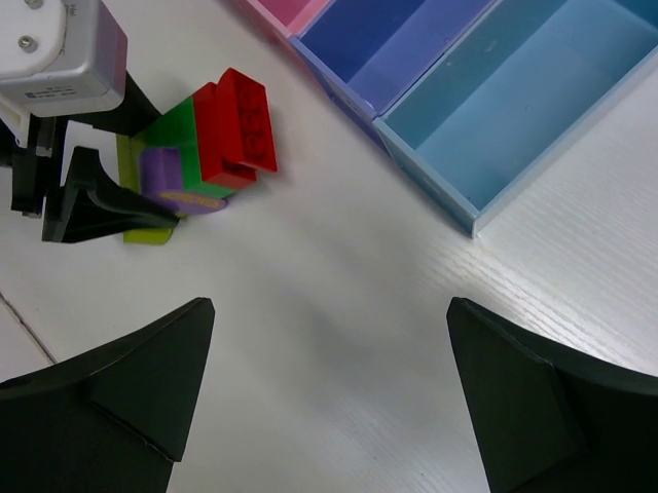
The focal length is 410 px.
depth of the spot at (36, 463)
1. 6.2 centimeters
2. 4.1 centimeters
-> 1. 6.2 centimeters
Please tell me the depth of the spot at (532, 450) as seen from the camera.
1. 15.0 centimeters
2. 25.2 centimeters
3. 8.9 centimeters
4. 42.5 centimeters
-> 3. 8.9 centimeters
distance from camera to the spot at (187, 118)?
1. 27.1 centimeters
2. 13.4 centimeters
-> 1. 27.1 centimeters
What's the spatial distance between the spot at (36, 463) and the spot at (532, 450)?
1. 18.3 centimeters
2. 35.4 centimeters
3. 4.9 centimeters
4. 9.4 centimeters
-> 4. 9.4 centimeters
